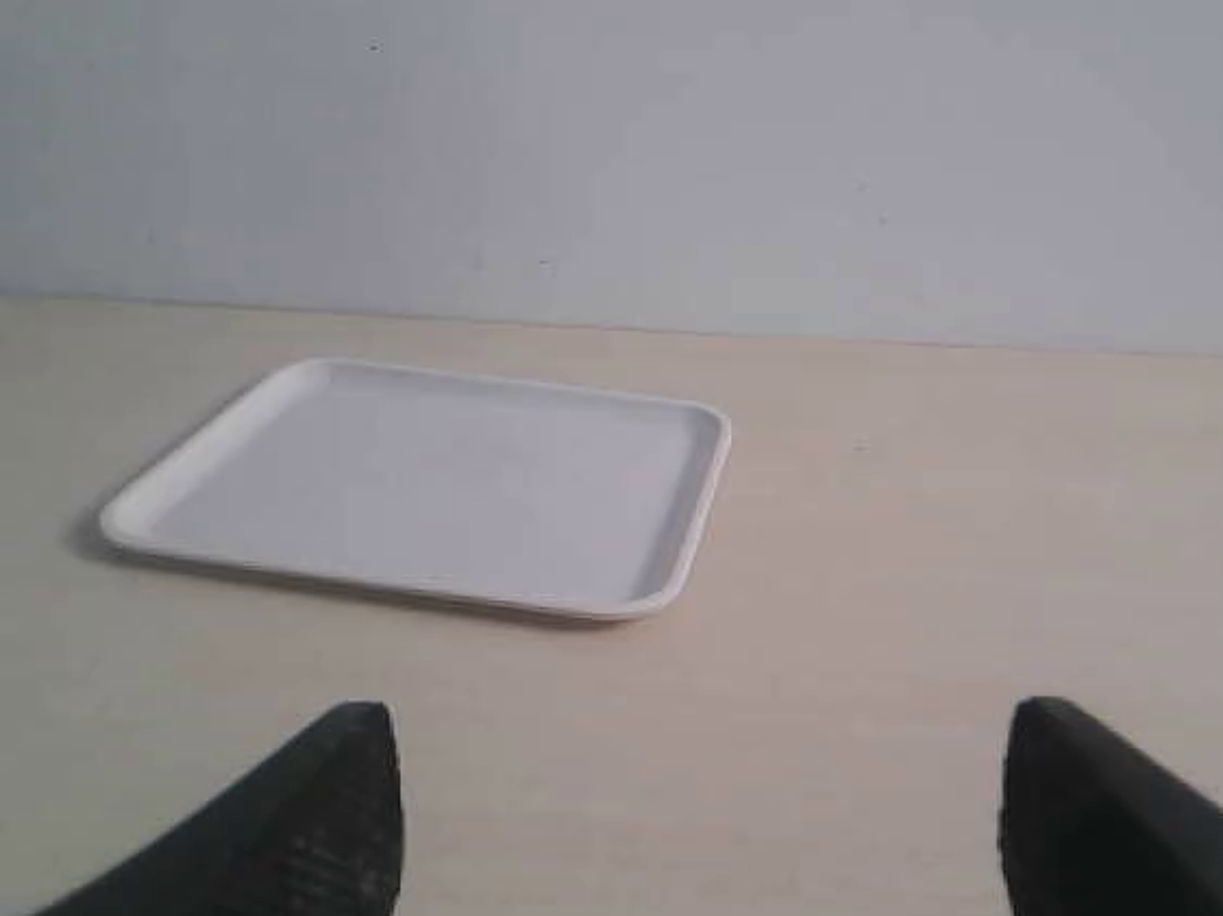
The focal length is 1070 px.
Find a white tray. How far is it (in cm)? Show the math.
Position in the image: (549, 499)
Opposite edges: (178, 447), (704, 519)
Span in the image = √((704 - 178)² + (519 - 447)²) = 531 px
True span ≈ 26.2 cm
Distance from the camera = focal length · true span / span in the image = 1070 · 26.2 / 531 = 52.8 cm
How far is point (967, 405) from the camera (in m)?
0.623
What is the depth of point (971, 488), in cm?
54.2
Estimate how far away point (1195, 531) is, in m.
0.516
